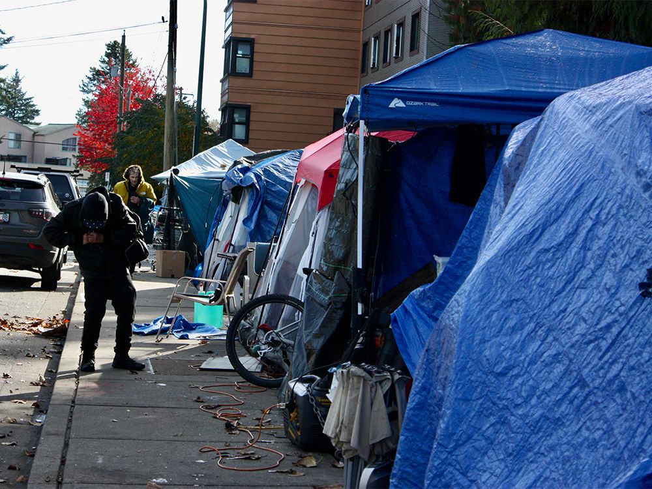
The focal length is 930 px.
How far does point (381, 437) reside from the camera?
4957 millimetres

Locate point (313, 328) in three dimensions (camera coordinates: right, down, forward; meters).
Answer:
(-0.09, 0.63, 6.93)

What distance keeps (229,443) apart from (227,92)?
28740 mm

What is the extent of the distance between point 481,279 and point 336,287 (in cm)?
293

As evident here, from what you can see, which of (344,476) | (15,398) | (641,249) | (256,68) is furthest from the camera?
(256,68)

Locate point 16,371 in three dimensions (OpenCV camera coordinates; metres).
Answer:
(-2.89, 1.19, 8.69)

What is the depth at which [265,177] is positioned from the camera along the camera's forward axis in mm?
13906

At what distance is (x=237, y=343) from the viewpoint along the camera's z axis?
10594 mm

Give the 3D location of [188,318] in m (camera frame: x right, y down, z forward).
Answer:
(-1.88, 1.01, 12.71)

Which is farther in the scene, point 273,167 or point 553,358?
point 273,167

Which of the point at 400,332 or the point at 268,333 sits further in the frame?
the point at 268,333

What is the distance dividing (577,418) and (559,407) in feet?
0.29

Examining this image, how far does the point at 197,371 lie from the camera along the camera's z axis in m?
8.84

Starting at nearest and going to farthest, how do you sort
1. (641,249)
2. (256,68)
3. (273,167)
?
(641,249) → (273,167) → (256,68)

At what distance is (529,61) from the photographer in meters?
6.95

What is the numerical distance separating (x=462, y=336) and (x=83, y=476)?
8.52 ft

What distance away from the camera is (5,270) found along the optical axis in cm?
1870

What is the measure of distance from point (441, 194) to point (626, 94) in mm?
3928

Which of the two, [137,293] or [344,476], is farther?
[137,293]

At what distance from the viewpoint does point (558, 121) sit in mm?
4629

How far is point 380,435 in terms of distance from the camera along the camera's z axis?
195 inches

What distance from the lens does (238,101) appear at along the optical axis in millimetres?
33500

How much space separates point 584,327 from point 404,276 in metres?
4.40
